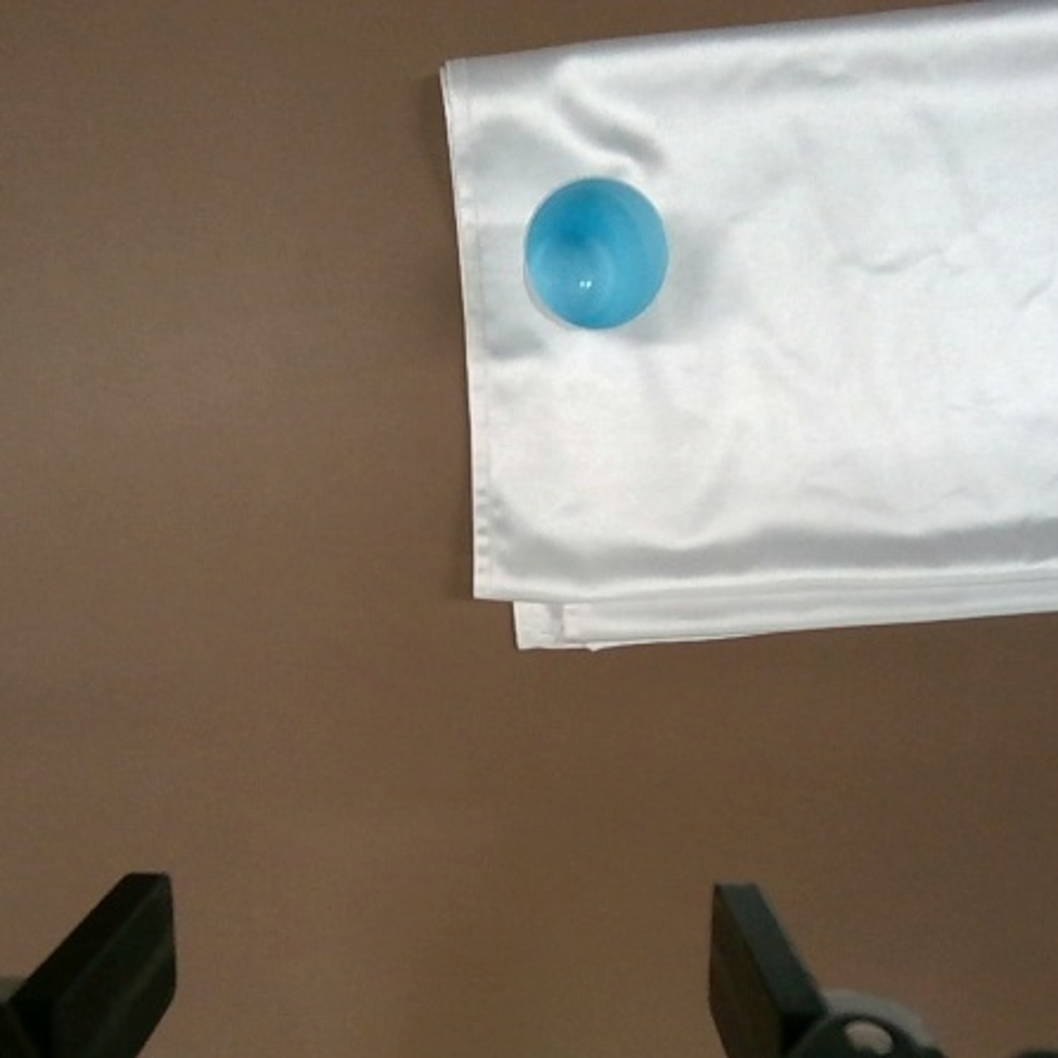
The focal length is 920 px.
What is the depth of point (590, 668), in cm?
59.4
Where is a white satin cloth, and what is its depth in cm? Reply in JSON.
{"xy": [933, 372], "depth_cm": 55.2}
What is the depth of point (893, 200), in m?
0.534
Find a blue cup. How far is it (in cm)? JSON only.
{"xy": [597, 254], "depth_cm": 46.3}
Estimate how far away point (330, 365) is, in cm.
56.3
